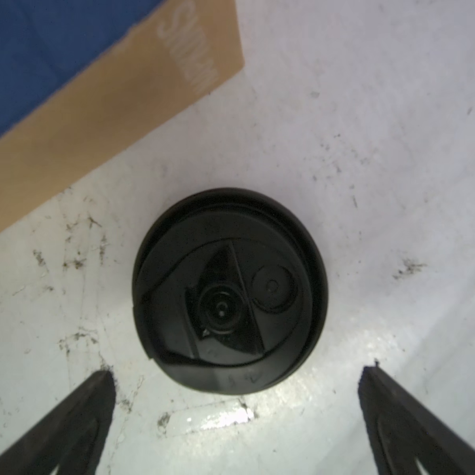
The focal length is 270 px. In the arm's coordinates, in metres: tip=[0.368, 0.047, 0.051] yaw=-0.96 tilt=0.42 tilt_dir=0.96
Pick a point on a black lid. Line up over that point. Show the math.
Black lid: at (232, 292)
Spot straight below the gripper: (237, 356)
Offset right in the image ≈ -0.002 m
Offset up in the image ≈ 0.025 m
Image right, in the arm's axes = (cos(yaw), sin(yaw)) = (cos(-0.96), sin(-0.96)) = (0.574, -0.819)
Image up, in the arm's axes = (-sin(yaw), cos(yaw)) = (0.819, 0.574)
Move = offset right × image right + offset up × image up = -0.002 × (0.574, -0.819) + 0.025 × (0.819, 0.574) = (0.019, 0.016) m
Goal = tip + move = (0.368, 0.047) + (0.019, 0.016) = (0.387, 0.063) m
Length of the move = √(0.019² + 0.016²) = 0.025 m
Lined up to begin with (within 0.02 m)? 0.025 ≥ 0.02, so no
